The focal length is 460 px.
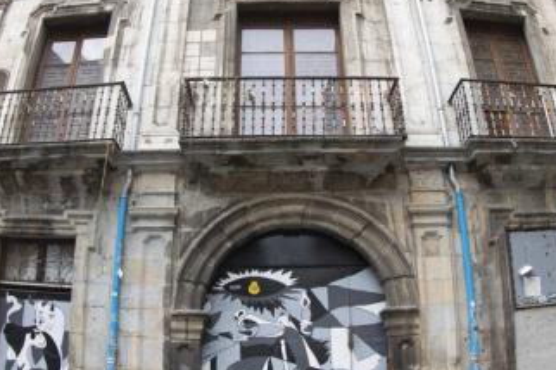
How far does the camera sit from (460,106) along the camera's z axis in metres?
7.45

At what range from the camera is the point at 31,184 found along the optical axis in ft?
24.6

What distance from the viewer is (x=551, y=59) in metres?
8.40

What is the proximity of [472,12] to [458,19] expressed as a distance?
18.8 inches

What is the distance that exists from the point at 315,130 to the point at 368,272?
7.56 ft

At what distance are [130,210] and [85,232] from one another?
0.80 m

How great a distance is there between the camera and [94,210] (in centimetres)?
719

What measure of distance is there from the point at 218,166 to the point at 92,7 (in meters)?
4.23

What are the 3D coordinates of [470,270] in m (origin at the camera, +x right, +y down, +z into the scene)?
(2.87, 1.21, 6.95)

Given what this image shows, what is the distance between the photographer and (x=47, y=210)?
293 inches

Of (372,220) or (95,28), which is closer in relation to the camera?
(372,220)

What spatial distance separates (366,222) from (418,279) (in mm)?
1110

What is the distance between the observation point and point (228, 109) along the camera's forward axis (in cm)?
724

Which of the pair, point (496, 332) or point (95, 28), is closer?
point (496, 332)

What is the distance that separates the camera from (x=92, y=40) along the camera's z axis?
8.55m

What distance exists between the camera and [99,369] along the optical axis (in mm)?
6948

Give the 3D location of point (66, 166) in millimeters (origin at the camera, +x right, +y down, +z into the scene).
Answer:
(-3246, -334, 7136)

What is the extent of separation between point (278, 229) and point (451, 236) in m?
2.63

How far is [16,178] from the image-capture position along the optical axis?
293 inches

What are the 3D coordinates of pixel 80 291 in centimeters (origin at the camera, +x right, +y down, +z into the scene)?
(-292, 151, 707)
